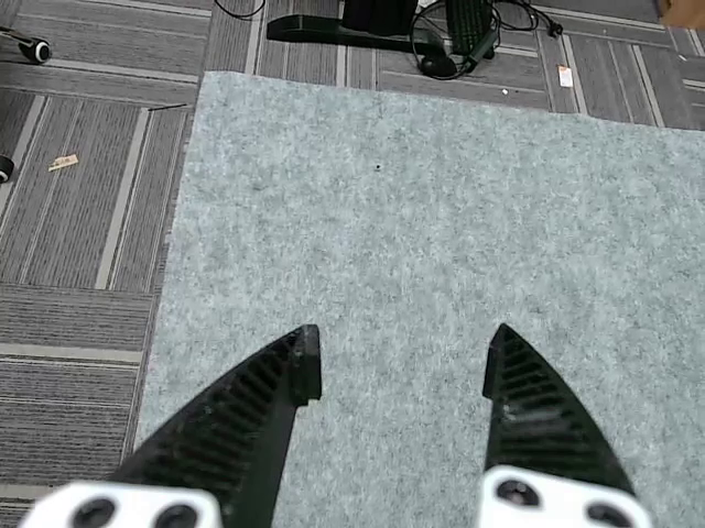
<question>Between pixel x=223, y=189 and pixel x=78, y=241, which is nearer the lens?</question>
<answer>pixel x=223, y=189</answer>
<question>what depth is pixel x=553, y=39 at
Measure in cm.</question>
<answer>58.4</answer>
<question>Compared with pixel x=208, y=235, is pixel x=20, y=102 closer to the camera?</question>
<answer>nope</answer>
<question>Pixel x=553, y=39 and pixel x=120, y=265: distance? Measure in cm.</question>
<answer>53.0</answer>
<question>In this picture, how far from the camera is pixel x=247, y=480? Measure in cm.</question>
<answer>8.4</answer>
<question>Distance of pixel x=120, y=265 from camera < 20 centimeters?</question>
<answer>nope</answer>
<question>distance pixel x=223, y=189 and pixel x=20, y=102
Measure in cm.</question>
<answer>27.7</answer>
